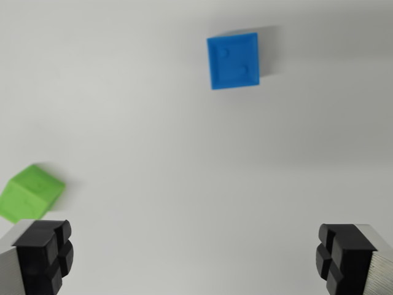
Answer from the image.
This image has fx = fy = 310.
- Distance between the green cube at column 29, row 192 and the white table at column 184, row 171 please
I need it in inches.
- They're about 8 inches apart.
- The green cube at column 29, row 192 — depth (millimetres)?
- Around 395 millimetres.
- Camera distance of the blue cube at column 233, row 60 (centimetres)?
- About 34 centimetres from the camera.
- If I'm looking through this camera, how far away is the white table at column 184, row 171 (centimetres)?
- Maybe 44 centimetres.
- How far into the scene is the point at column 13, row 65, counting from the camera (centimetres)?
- About 40 centimetres.
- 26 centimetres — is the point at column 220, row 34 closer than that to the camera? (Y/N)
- N.
